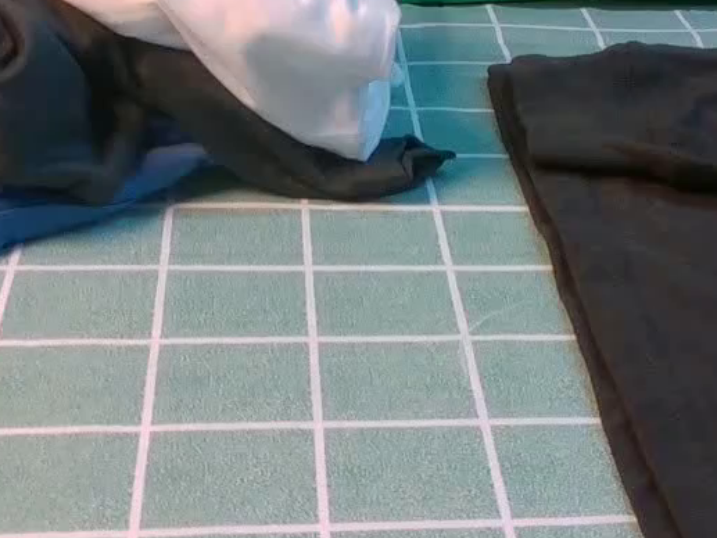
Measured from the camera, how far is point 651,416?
14.34 inches

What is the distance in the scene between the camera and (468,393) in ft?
1.22

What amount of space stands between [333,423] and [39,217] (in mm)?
133

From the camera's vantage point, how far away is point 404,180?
459 mm

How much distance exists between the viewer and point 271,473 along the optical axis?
1.121ft

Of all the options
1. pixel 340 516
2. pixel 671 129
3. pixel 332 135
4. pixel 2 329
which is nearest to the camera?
pixel 340 516

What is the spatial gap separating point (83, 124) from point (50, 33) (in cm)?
3.3

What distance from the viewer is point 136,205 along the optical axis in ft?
1.47

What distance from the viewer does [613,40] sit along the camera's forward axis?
58.4 centimetres

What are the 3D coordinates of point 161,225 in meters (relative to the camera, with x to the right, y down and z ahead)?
(-0.068, -0.015, 0.441)

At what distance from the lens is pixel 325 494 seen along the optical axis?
336 mm

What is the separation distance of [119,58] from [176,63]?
0.02 metres

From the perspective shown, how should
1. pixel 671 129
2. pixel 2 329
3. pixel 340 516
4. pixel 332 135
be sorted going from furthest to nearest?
pixel 671 129 > pixel 332 135 > pixel 2 329 > pixel 340 516

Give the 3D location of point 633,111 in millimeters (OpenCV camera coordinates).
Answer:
(116, -66, 521)

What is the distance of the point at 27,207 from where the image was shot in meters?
0.42

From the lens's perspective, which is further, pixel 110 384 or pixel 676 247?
pixel 676 247

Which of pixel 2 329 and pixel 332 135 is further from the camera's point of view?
pixel 332 135

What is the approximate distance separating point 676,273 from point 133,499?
0.20 m

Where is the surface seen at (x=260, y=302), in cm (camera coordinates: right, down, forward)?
(-3.2, 1.1, 40.6)

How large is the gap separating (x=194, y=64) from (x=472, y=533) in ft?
0.64

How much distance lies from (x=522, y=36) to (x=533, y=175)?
13.0 centimetres

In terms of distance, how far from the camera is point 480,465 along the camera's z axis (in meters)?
0.35

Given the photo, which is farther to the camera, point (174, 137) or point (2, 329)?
point (174, 137)
